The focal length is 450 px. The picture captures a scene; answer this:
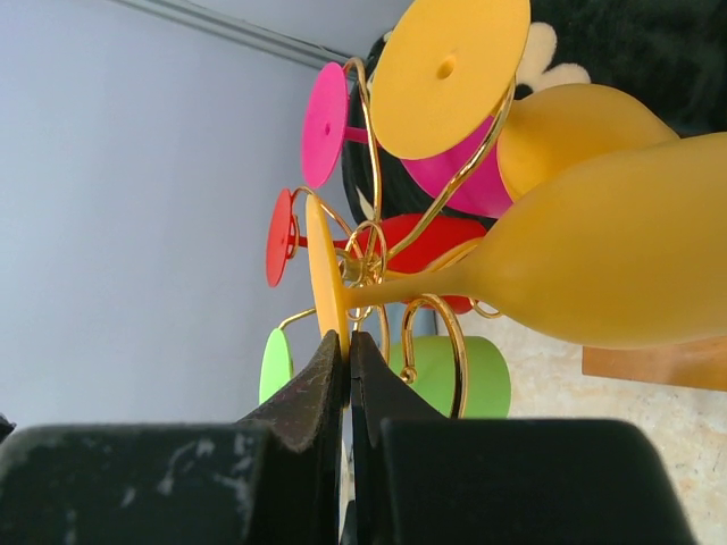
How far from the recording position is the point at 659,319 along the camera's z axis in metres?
0.132

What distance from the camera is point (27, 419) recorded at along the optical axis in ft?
2.473

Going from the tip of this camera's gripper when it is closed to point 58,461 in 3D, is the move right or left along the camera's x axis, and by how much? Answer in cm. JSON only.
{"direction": "left", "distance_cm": 1.8}

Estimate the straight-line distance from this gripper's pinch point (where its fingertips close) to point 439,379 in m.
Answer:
0.173

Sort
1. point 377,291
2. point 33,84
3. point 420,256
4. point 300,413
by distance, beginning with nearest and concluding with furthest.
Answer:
point 300,413 → point 377,291 → point 420,256 → point 33,84

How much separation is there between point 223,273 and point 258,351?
0.561 ft

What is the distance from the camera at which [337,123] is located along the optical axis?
0.255m

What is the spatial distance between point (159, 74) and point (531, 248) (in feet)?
2.649

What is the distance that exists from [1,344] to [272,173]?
538mm

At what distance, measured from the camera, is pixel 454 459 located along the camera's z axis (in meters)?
0.032

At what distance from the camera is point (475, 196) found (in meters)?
0.282

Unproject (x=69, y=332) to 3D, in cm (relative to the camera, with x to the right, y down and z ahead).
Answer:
(-50.6, 9.6, 75.9)

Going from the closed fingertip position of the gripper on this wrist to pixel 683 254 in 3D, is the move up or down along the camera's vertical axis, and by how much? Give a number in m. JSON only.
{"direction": "up", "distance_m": 0.026}

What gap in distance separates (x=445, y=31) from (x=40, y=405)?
89.0cm

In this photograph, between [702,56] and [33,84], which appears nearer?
[702,56]

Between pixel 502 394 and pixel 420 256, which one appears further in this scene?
pixel 420 256

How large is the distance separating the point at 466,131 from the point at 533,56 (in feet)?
0.853

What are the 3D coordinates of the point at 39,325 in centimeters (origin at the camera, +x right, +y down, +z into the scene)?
(-54.6, 8.3, 74.1)

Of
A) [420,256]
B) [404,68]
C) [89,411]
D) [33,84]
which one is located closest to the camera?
[404,68]

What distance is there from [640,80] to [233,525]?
1.314 ft

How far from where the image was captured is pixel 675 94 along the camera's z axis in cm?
33.0

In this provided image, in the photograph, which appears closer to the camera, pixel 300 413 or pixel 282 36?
pixel 300 413

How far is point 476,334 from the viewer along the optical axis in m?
0.650

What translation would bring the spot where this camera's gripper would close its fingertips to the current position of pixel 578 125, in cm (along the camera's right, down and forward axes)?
(9.3, -8.2, 3.3)

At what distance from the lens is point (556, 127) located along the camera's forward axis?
0.617ft

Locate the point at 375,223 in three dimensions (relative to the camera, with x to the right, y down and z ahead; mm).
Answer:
(6, -28, 238)

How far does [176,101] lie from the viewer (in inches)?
30.32
